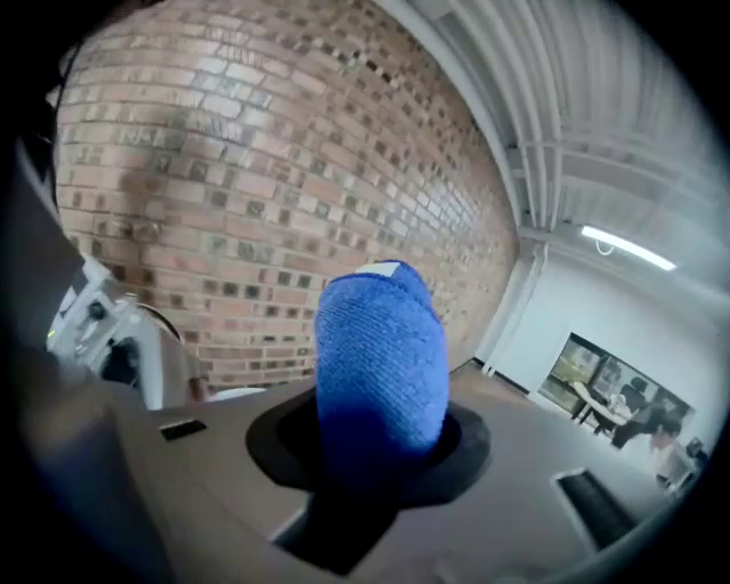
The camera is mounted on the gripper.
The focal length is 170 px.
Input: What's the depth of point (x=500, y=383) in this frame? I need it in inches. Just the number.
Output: 94.0
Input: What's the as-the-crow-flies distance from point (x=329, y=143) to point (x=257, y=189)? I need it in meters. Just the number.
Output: 0.268
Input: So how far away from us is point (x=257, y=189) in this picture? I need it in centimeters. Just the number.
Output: 39.5
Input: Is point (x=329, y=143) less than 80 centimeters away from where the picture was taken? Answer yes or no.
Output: Yes
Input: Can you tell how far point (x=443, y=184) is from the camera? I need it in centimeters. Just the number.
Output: 79.0
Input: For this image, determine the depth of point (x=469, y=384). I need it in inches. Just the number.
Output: 87.7
